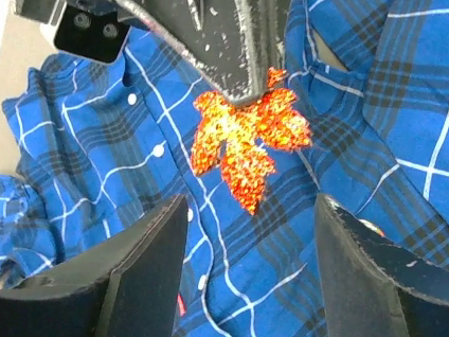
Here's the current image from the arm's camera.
gripper has to go right for the shirt at pixel column 410, row 109? Answer in JSON. Answer: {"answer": true}
Q: how far are the fingertips from the brooch at pixel column 246, row 141? [mm] Answer in JSON. Answer: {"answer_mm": 28}
how far in front of the tool tip is the shirt at pixel column 410, row 109, along the approach
[mm] Answer in JSON. Answer: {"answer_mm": 148}
